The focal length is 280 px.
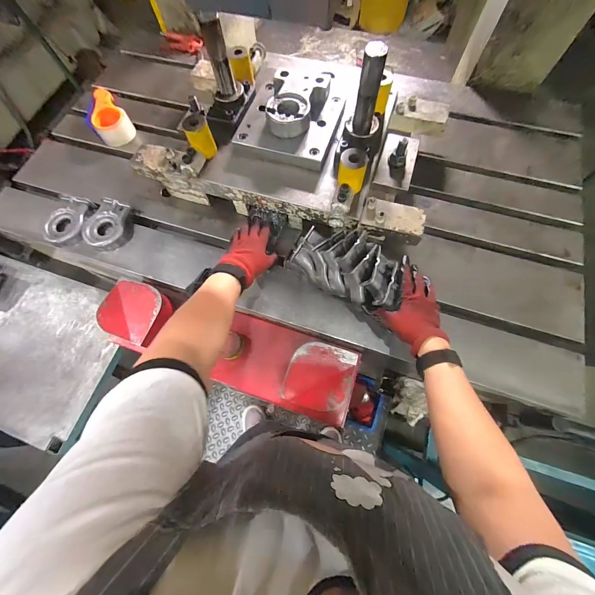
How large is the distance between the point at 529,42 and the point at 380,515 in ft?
3.40

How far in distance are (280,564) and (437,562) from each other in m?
0.12

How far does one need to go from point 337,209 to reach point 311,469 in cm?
42.5

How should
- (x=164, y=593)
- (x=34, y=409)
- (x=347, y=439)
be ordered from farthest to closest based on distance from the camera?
(x=347, y=439) → (x=34, y=409) → (x=164, y=593)

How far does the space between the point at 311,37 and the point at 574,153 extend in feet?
4.23

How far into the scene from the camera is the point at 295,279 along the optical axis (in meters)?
0.61

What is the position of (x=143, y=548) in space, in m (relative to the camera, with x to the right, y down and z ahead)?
(-0.078, 0.127, 0.148)

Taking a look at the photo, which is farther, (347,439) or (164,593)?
(347,439)

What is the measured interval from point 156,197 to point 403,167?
0.61m

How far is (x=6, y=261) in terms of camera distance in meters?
1.16

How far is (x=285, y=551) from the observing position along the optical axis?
18.2 cm

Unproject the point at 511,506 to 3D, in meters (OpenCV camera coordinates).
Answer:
(0.220, 0.213, 0.297)

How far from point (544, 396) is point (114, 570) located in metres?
0.72

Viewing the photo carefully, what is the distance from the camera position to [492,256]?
0.59 meters

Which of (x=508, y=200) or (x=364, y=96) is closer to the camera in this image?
(x=364, y=96)

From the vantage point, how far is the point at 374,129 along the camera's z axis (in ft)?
1.83

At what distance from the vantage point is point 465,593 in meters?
0.19

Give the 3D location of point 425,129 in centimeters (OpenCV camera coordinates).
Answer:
(30.5, -40.2, 65.5)

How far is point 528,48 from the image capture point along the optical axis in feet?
2.21

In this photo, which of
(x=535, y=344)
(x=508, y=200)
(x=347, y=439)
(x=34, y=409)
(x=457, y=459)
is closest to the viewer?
(x=457, y=459)

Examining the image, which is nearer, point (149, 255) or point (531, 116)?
point (149, 255)

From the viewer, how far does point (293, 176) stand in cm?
64.2

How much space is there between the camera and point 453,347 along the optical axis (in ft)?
2.06
